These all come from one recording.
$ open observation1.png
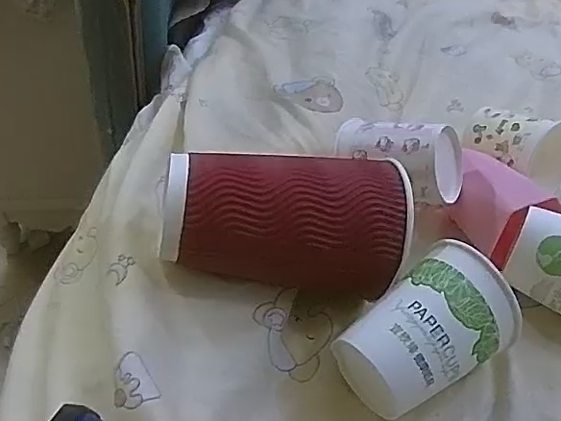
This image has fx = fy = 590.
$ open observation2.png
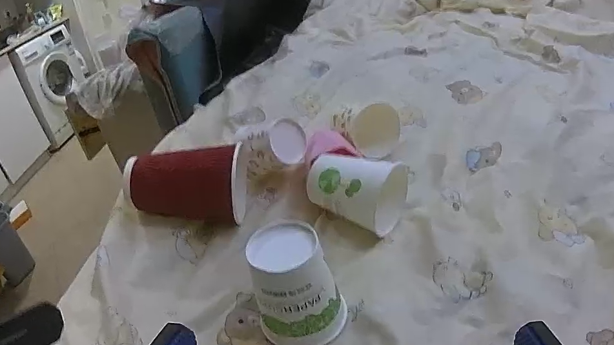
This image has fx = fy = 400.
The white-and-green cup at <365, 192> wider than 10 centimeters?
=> Nope.
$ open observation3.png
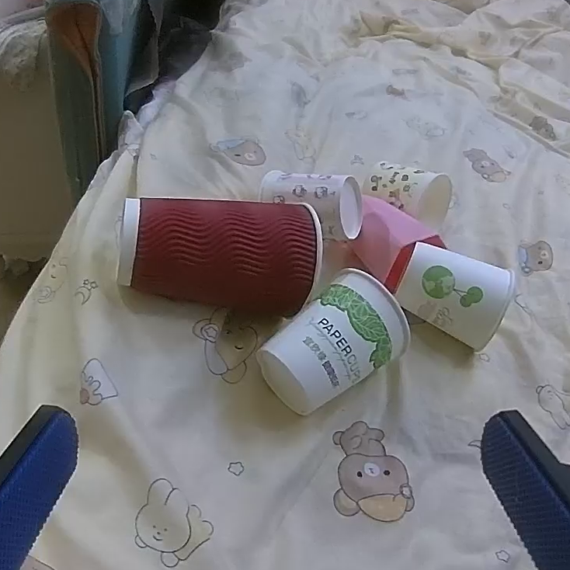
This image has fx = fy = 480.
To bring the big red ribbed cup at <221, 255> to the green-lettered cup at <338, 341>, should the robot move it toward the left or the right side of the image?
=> right
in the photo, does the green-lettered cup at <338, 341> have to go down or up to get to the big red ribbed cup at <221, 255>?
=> up
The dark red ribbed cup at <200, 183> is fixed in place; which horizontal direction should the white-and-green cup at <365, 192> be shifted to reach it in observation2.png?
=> left
